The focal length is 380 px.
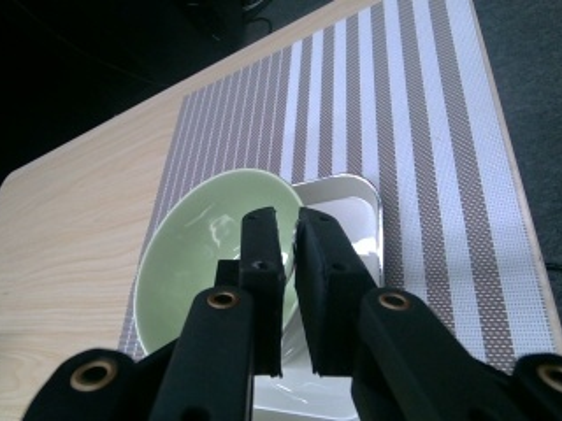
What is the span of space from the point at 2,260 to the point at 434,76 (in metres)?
0.613

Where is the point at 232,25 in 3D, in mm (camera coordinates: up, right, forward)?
(832, -218, 1695)

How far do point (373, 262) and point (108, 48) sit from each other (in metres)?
1.651

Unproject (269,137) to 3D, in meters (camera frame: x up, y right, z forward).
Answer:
(0.064, -0.011, 0.336)

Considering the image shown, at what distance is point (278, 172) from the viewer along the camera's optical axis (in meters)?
0.309

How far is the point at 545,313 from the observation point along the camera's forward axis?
17.9 cm

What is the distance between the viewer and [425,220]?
0.745ft

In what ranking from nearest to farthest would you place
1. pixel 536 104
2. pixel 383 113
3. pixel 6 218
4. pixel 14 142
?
pixel 383 113
pixel 6 218
pixel 536 104
pixel 14 142

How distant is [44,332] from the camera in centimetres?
38.9

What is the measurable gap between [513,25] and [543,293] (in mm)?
1008

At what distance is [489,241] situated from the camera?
20.4 centimetres

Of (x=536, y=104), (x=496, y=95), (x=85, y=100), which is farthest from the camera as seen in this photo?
(x=85, y=100)

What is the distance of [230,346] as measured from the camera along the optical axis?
0.184 feet

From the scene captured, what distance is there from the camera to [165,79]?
170.1cm

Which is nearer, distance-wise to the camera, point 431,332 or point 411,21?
point 431,332

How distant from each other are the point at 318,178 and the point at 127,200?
241 mm

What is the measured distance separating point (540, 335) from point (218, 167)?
265mm

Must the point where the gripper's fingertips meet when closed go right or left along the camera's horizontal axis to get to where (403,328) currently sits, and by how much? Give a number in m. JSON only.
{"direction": "right", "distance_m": 0.020}

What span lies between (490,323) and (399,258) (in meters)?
0.055

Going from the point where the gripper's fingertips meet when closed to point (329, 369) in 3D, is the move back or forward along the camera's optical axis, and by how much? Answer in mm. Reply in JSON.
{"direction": "back", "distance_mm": 34}

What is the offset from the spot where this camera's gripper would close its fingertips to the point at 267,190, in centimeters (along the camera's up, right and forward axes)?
(1.8, -0.7, 11.0)

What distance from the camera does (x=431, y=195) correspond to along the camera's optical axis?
233mm

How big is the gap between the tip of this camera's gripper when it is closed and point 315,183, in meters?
0.151

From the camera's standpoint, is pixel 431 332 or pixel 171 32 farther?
pixel 171 32

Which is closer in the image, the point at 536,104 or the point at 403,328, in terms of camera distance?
the point at 403,328

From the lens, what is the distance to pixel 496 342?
0.183 m

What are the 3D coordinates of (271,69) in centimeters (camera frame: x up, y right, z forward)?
(14.1, -1.0, 38.0)
